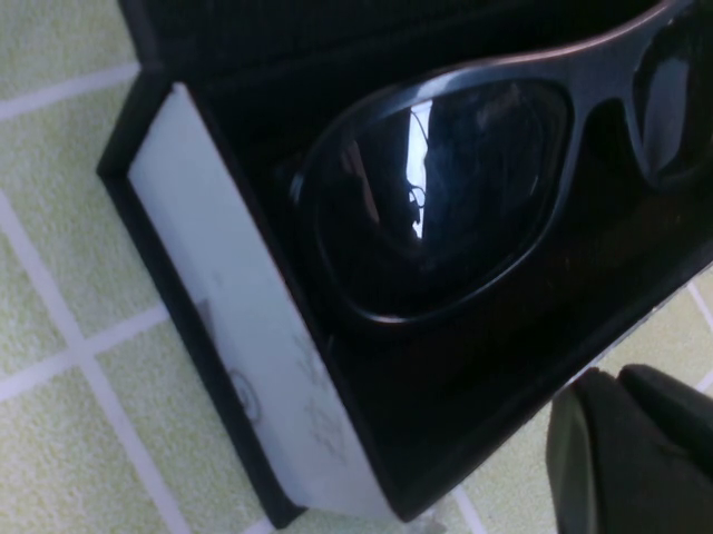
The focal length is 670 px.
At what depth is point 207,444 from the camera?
11.5cm

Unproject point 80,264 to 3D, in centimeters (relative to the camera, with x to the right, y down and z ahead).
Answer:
(-4.5, -0.2, 11.2)

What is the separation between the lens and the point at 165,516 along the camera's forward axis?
0.352 ft

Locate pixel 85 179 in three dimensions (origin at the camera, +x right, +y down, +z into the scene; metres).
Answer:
(-0.046, -0.017, 0.116)

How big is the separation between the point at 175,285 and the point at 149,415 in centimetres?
2.2

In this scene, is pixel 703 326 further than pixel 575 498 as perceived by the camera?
Yes

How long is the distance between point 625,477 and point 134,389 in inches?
2.93

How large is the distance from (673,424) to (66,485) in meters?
0.088

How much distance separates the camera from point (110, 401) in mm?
108

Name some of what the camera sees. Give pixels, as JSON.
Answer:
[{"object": "open glasses case", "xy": [240, 379]}]

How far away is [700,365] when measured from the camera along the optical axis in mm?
160

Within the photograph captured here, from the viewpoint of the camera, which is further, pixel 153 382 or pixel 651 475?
pixel 153 382

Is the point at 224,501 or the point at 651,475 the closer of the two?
the point at 651,475

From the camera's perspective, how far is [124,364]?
0.110m

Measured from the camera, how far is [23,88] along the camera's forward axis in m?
0.115

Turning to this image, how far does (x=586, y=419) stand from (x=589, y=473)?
13mm

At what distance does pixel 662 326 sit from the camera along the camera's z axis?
156mm

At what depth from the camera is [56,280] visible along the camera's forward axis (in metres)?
0.109
